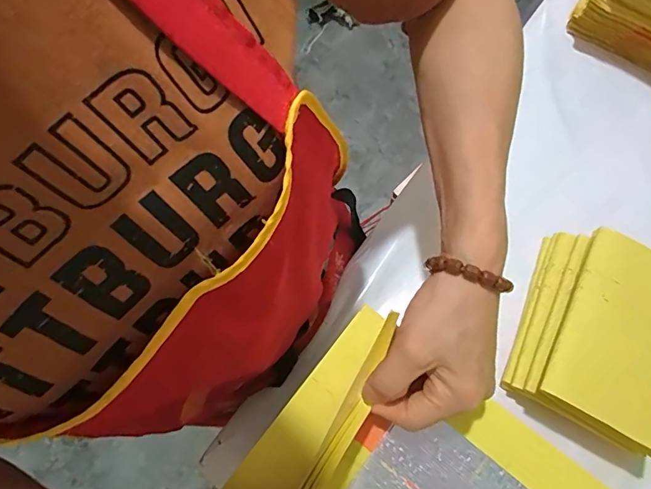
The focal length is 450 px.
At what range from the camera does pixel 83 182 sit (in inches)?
6.23

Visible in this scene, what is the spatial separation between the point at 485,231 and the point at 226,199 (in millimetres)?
147

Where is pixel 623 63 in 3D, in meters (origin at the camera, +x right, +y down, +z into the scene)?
(0.358, -0.217, 0.513)

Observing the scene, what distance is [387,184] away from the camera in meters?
1.479

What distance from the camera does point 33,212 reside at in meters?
0.153

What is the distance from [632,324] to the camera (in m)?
0.355

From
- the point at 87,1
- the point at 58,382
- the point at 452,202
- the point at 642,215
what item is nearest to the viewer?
the point at 87,1

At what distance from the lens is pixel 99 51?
0.145 meters

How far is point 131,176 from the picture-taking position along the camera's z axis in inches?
6.63

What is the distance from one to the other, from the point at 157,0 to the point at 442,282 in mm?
182

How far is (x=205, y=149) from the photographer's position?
6.98 inches

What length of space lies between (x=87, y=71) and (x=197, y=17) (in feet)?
0.133

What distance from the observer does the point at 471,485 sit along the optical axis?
0.287 meters

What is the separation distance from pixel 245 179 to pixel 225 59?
48mm

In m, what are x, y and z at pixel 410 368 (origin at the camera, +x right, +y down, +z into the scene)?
(0.047, 0.067, 0.240)

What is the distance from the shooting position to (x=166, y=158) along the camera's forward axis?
0.172m

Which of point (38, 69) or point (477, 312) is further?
point (477, 312)

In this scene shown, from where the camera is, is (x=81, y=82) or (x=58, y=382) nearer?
(x=81, y=82)

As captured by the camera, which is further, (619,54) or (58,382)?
(619,54)

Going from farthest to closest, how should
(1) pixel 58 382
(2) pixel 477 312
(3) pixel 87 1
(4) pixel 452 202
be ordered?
(4) pixel 452 202 → (2) pixel 477 312 → (1) pixel 58 382 → (3) pixel 87 1

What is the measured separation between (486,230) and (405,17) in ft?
0.425

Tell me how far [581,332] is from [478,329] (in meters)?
0.181

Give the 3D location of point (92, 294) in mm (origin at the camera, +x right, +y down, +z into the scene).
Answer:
(-89, 19, 178)
